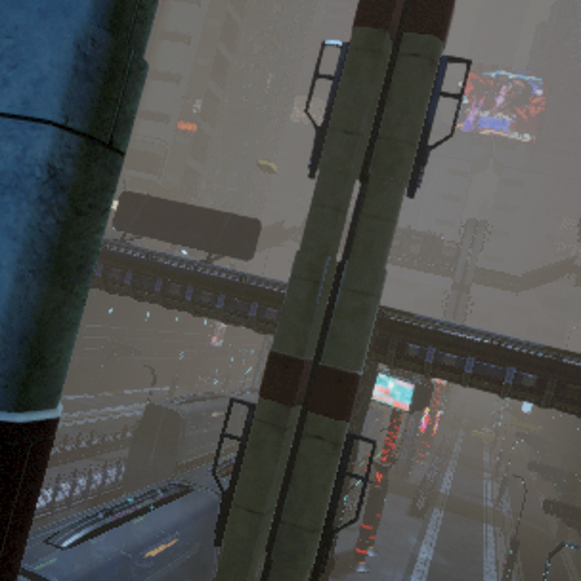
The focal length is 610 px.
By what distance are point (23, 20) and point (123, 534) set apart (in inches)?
648

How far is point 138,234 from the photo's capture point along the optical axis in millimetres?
31006

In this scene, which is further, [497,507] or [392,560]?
[497,507]

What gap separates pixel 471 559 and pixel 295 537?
80.8 feet

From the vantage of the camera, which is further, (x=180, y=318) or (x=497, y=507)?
(x=180, y=318)

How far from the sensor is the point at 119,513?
630 inches

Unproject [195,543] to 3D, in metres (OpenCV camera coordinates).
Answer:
(-2.85, 7.90, 19.23)

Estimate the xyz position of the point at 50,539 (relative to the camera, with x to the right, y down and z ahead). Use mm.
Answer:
(-5291, 5596, 14104)

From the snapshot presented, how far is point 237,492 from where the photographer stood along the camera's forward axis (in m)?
14.1

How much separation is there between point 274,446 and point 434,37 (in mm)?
10055

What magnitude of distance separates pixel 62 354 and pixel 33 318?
37 cm

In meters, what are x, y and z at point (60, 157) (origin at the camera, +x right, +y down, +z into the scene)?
(-1.36, -0.79, 3.81)

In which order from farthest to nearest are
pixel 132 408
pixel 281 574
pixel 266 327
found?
pixel 132 408 → pixel 266 327 → pixel 281 574

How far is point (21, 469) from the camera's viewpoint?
394 centimetres

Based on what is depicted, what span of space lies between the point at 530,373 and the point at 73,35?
19300 millimetres

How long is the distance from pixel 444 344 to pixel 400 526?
20.7 metres

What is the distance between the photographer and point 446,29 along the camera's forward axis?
45.8 feet

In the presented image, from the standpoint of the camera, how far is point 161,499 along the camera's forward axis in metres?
17.8

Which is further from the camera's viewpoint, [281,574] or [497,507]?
[497,507]

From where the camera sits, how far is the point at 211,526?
20.2 metres

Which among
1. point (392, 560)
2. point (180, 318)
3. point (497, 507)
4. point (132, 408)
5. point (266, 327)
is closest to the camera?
point (266, 327)

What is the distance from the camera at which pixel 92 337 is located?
52150mm

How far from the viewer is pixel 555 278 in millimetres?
72339
